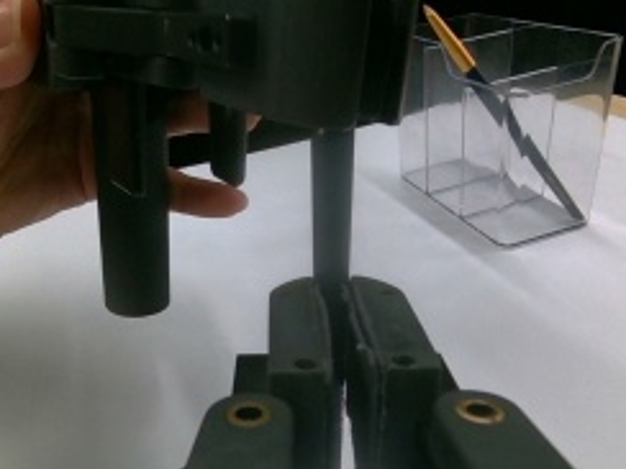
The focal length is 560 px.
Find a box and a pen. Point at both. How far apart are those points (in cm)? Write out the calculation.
Box: at (501, 131), depth ≈ 27.8 cm
Pen: at (463, 60), depth ≈ 28.5 cm
Gap across the image ≈ 4.3 cm
Depth gap = 28.5 - 27.8 = 0.7 cm
Straight-line distance = sqrt(gap across the image^2 + depth gap^2) = sqrt(4.3^2 + 0.7^2) = 4.4 cm
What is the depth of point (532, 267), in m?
0.288
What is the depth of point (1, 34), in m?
0.130
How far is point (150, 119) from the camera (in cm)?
15.7
